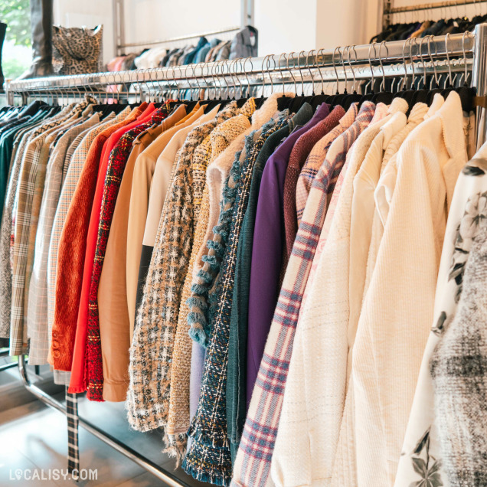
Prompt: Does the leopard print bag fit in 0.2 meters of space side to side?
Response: no

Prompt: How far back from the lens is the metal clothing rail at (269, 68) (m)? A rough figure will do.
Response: 2.1 meters

